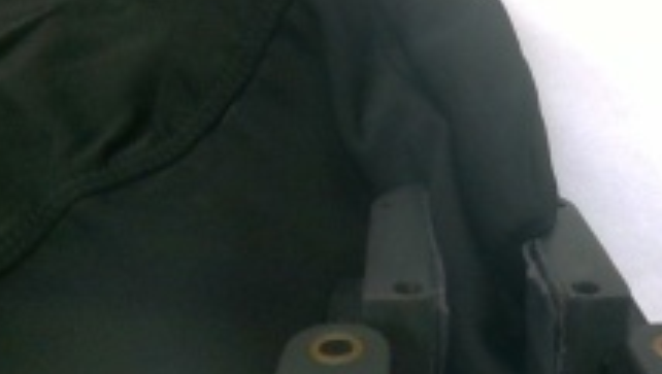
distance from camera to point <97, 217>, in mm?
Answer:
148 mm
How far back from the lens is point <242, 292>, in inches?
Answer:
5.4 in
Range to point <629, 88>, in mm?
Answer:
147 mm
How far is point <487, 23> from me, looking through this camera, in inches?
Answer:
4.7 in
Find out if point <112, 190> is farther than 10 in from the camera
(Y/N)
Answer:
N
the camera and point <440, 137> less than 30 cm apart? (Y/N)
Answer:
Y
